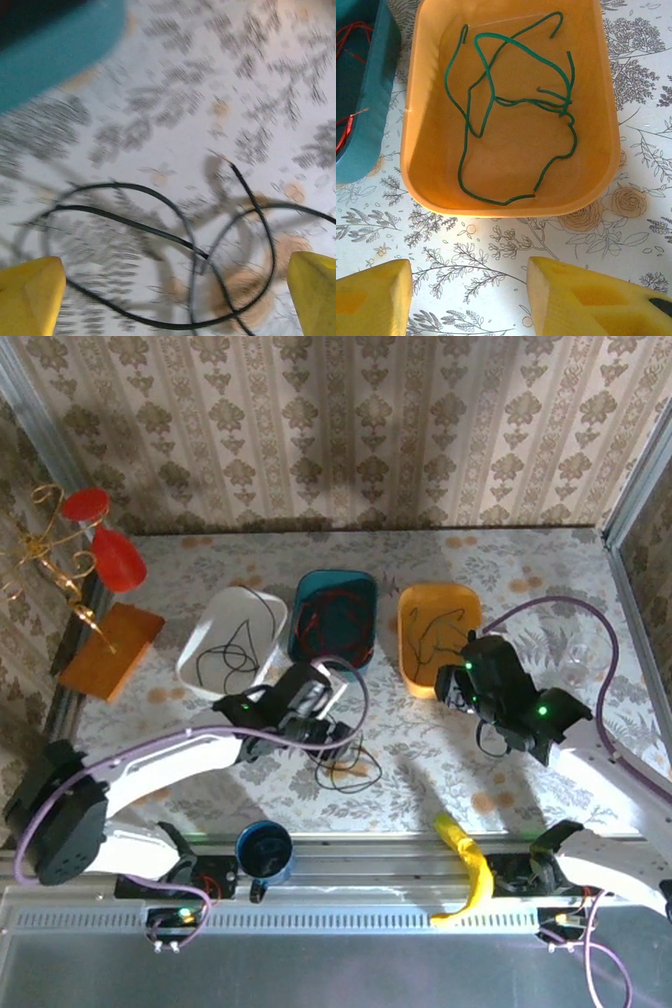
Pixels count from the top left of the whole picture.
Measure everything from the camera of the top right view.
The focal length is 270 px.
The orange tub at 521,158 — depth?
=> 26.1 centimeters
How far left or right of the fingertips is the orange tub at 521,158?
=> 5.3 centimeters to the right
